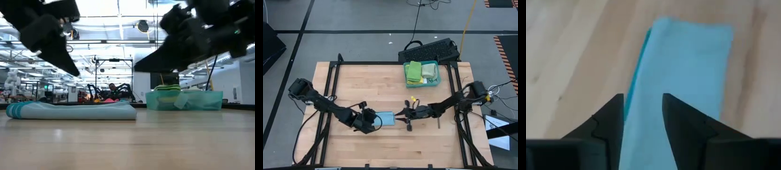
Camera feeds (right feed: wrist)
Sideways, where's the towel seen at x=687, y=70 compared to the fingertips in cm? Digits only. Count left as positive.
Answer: -5.5
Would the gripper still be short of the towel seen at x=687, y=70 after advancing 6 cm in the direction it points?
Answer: Yes
